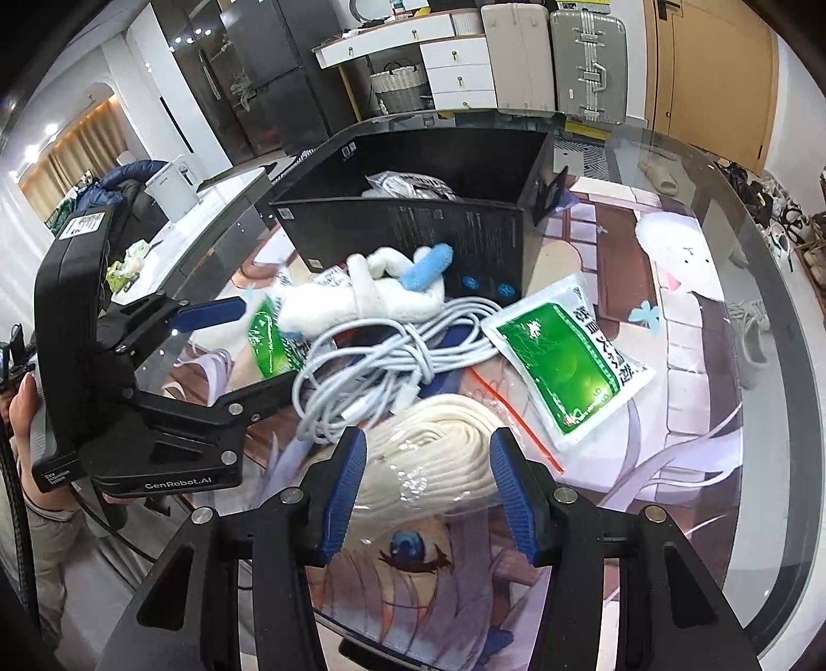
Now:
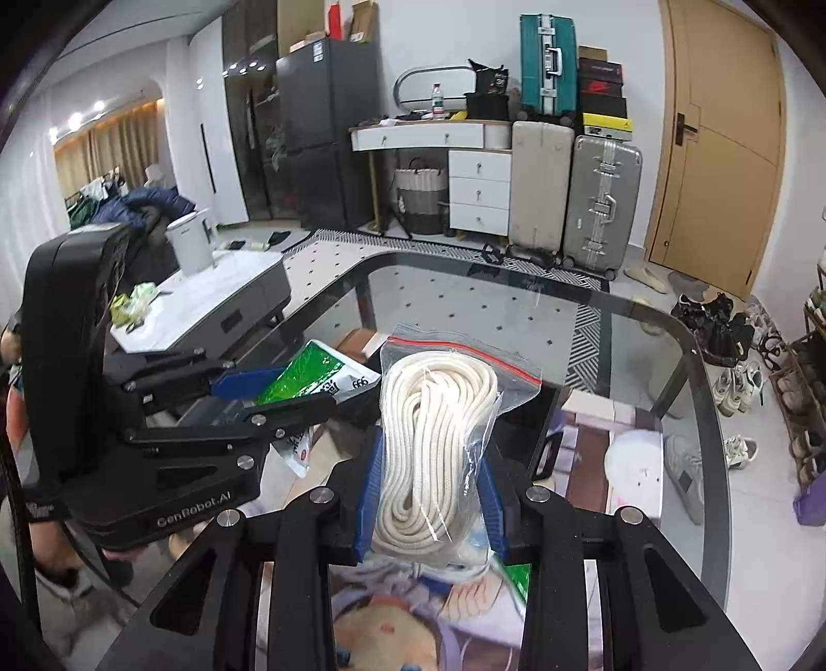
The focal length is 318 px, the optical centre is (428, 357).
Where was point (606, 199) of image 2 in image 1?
[594, 67]
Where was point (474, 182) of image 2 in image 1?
[453, 70]
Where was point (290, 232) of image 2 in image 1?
[276, 162]
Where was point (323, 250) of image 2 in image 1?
hidden
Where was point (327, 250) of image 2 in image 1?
hidden
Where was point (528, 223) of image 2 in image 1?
[518, 99]
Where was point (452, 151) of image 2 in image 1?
[423, 45]
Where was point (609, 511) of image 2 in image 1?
[660, 287]
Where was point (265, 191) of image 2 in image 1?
[244, 136]
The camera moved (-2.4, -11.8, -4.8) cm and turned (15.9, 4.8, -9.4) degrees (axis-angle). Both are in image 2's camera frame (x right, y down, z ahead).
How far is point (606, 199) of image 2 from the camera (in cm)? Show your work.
Match in image 1: (594, 67)
Lens distortion: too large to triangulate
Estimated depth ≈ 118.9 cm
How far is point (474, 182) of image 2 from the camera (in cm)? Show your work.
Match in image 1: (453, 70)
Lens distortion: too large to triangulate
Estimated depth ≈ 149.3 cm
